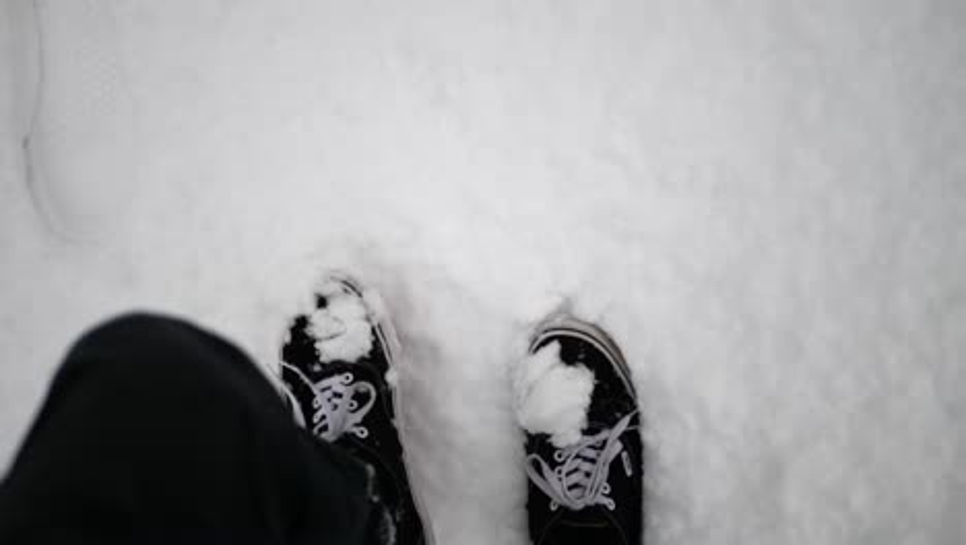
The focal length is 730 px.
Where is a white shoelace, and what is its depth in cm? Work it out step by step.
Location: (581, 469)
Opposite edges: (543, 492), (632, 415)
Size in pixels = √((632 − 543)² + (492 − 415)²) = 118 px
Real size ≈ 9.8 cm
Depth = focal length × real size / size in pixels = 730 × 9.8 / 118 = 60.6 cm
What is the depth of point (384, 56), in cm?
65.3
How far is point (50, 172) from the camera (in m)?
0.70
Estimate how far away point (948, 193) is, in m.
0.61
